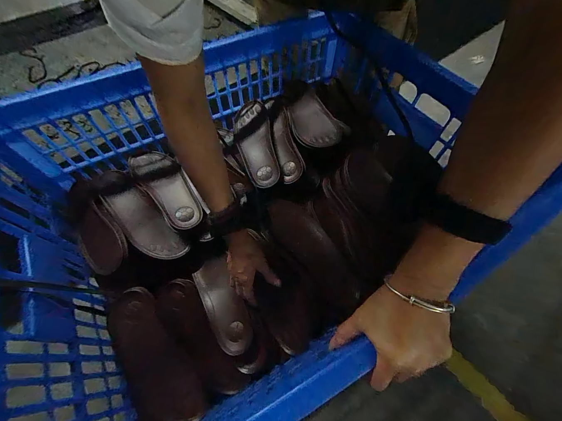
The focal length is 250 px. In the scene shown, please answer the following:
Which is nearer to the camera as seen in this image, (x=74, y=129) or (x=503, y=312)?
(x=74, y=129)

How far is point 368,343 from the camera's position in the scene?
0.808 feet

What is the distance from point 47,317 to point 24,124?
1.179 feet

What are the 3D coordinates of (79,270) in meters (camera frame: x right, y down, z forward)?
(-0.414, 0.123, 0.514)

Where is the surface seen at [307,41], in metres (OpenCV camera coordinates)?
(0.067, -0.434, 0.644)

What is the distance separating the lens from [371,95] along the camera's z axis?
64.5cm

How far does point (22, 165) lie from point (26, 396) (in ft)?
1.316

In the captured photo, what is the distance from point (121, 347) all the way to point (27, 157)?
408 mm

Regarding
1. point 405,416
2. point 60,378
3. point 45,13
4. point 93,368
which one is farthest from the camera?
point 45,13

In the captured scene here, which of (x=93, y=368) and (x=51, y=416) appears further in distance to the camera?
(x=93, y=368)

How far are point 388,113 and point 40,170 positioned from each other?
0.793 metres

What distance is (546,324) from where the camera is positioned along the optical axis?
2.098 feet

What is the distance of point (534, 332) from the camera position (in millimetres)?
638

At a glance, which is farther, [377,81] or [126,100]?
[377,81]

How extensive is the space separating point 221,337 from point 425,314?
0.380 meters

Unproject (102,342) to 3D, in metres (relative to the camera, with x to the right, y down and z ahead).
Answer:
(-0.325, 0.240, 0.456)

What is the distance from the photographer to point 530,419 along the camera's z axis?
549 millimetres

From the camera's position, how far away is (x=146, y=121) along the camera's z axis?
0.582 m

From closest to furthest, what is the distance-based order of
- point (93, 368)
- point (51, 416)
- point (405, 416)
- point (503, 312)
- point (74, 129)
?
point (51, 416), point (93, 368), point (74, 129), point (405, 416), point (503, 312)

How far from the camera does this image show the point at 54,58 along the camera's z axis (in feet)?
4.287

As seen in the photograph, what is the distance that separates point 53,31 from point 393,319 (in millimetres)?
2023

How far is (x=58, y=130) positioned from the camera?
0.504 meters

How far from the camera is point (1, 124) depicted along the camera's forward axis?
446 mm
